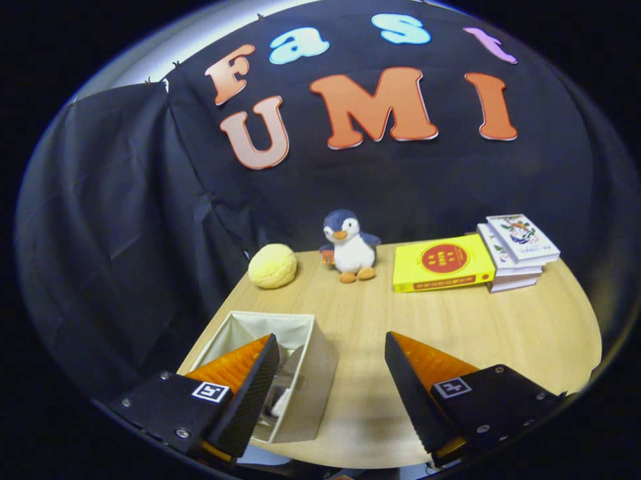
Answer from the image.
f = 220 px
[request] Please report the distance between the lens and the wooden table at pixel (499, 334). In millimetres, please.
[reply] Approx. 297 mm.
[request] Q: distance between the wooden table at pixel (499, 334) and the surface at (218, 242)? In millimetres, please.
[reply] Approx. 1177 mm.
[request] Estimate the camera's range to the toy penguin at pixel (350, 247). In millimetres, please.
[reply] Approx. 585 mm.
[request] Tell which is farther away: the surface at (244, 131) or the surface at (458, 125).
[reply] The surface at (244, 131).
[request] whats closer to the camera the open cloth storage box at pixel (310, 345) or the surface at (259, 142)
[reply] The open cloth storage box at pixel (310, 345).
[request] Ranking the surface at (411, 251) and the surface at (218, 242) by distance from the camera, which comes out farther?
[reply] The surface at (218, 242).
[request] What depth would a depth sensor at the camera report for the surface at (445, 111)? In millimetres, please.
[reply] Approx. 467 mm.
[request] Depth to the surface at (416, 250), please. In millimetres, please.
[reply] Approx. 582 mm.
